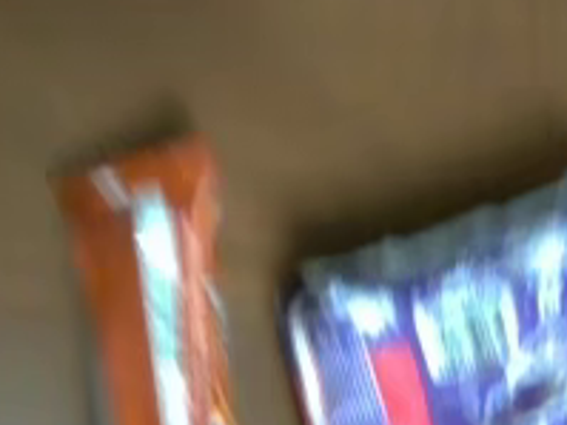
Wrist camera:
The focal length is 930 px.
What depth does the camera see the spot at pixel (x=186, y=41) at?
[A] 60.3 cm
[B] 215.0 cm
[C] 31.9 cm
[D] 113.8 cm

C

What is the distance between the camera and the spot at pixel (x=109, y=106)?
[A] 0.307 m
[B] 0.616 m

A

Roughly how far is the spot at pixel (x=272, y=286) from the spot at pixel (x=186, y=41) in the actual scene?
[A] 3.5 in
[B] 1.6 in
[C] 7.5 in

A

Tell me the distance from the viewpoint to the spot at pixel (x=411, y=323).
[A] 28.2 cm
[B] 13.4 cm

A

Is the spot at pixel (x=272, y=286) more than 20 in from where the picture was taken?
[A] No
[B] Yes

A

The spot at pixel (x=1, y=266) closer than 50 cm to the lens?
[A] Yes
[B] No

A

